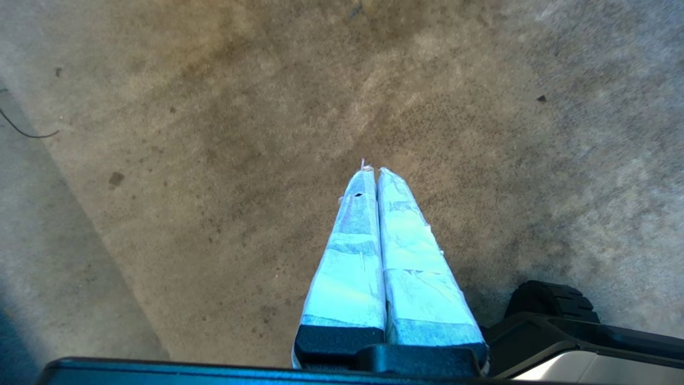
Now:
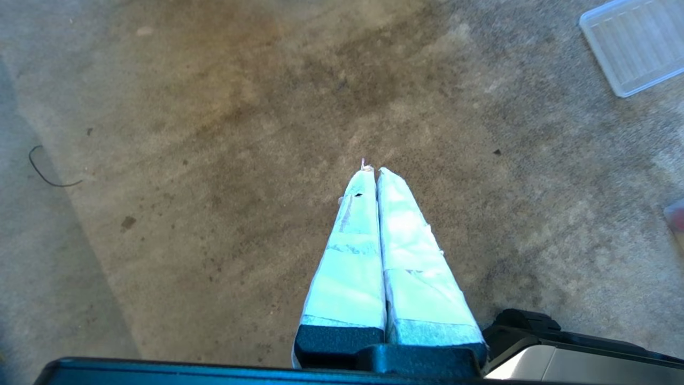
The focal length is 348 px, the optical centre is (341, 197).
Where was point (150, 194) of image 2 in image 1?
[136, 147]
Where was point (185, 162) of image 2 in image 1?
[172, 110]
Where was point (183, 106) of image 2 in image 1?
[164, 39]
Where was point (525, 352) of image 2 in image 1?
[560, 356]
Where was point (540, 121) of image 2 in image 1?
[601, 59]
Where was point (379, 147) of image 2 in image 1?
[399, 92]
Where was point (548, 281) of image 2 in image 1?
[581, 249]
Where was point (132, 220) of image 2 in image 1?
[120, 176]
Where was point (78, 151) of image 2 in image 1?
[49, 95]
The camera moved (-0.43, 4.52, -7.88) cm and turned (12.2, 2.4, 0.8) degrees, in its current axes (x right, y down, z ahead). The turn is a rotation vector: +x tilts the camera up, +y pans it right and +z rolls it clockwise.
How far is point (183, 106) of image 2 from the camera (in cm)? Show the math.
Same point in image 1: (164, 39)
Lens distortion: small
Without the rotation = (164, 39) rotated by (-12.2, -2.4, -0.8) degrees = (157, 122)
Disparity in x = 157 - 183 = -26 px
Pixels from centre = 157 - 341 = -184 px
Depth = (focal length × move right - pixels from centre × move ahead) / disparity = (348 × (-0.43) - (-184) × (-7.88)) / (-26) = (-149.64 - 1449.92) / (-26) = -1599.56 / (-26) = 61.5 cm
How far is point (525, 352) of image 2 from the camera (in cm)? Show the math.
Same point in image 1: (560, 356)
Lens distortion: small
Without the rotation = (560, 356) rotated by (-12.2, -2.4, -0.8) degrees = (570, 447)
Disparity in y = 447 - 352 = 95 px
Pixels from centre = 447 - 197 = 250 px
Depth = (focal length × move down - pixels from centre × move ahead) / disparity = (348 × 4.52 - 250 × (-7.88)) / 95 = (1572.96 - (-1970)) / 95 = 3542.96 / 95 = 37.3 cm
